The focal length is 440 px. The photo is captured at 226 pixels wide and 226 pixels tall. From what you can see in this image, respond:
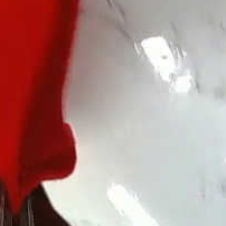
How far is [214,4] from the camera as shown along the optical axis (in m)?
0.146

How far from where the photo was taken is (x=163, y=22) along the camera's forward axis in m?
0.153

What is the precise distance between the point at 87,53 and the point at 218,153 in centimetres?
6.5

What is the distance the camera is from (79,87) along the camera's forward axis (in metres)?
0.178

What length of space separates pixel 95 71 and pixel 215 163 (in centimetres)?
6.2

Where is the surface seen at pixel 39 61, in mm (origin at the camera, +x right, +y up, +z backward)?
(-28, 20, -166)

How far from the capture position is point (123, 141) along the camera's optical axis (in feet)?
0.626

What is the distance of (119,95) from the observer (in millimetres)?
176

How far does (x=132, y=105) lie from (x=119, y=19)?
37mm

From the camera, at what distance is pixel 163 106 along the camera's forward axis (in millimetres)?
175

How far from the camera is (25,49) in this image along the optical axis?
0.540 feet

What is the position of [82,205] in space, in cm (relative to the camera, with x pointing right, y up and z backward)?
(-1.6, -4.7, -22.5)

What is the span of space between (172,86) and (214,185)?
51 mm

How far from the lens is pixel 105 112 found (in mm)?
183

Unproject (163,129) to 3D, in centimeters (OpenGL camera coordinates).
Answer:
(1.9, -0.7, -18.2)

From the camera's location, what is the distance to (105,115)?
0.184m
